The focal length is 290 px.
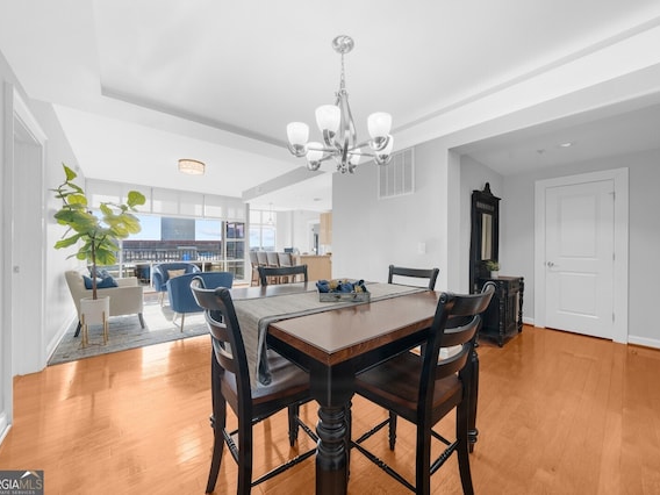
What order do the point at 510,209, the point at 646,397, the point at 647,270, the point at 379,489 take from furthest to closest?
the point at 510,209 > the point at 647,270 > the point at 646,397 > the point at 379,489

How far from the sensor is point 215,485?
1404mm

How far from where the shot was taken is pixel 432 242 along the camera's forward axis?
297cm

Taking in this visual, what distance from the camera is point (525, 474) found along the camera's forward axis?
1423 millimetres

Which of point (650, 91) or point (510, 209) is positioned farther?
point (510, 209)

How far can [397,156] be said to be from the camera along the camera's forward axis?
11.0 feet

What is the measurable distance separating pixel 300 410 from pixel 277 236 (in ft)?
27.9

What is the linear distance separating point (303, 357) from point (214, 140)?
3079mm

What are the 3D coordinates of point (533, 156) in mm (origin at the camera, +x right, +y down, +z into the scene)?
(2454, -1093, 3345)

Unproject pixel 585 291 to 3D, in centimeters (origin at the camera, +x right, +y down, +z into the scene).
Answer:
(324, 55, 351)

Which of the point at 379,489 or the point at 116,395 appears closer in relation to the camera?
the point at 379,489

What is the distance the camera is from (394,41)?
76.2 inches

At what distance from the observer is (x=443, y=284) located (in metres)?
2.86

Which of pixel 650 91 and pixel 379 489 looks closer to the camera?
pixel 379 489

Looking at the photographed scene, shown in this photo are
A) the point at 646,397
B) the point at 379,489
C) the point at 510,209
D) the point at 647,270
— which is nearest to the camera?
the point at 379,489

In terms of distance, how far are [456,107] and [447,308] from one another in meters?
2.48

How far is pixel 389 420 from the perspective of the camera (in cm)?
160

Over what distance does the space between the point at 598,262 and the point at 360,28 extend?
3851mm

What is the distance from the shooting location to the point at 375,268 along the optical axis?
3.63 m

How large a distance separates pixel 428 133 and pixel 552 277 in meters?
2.64

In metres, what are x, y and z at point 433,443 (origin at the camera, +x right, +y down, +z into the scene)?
(0.62, 1.16, 1.68)

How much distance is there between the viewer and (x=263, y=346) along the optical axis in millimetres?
1150

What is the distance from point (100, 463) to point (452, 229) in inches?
122
